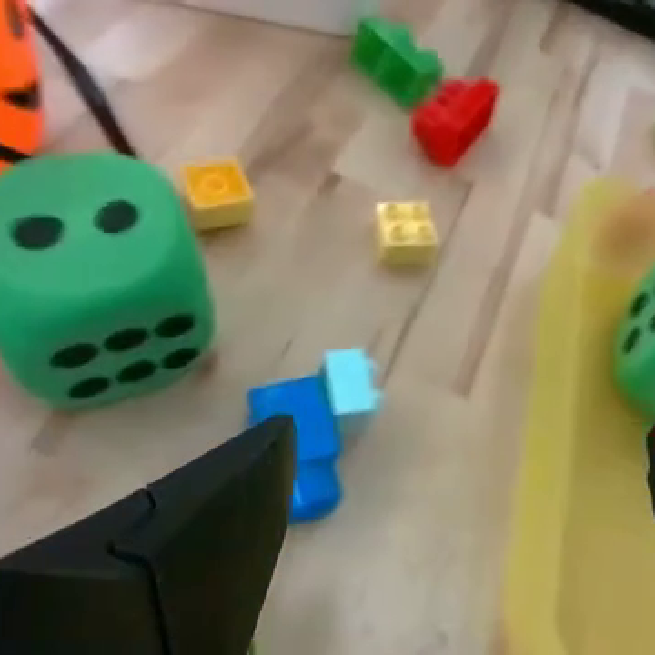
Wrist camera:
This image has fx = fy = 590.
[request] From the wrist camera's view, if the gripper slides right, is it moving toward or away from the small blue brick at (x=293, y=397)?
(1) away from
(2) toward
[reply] 1
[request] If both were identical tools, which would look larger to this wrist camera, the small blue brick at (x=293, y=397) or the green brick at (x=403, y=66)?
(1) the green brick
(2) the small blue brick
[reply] 2
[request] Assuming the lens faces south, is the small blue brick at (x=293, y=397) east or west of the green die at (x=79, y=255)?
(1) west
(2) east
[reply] 1
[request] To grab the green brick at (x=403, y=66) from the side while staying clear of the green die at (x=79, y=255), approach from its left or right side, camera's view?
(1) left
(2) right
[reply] 2
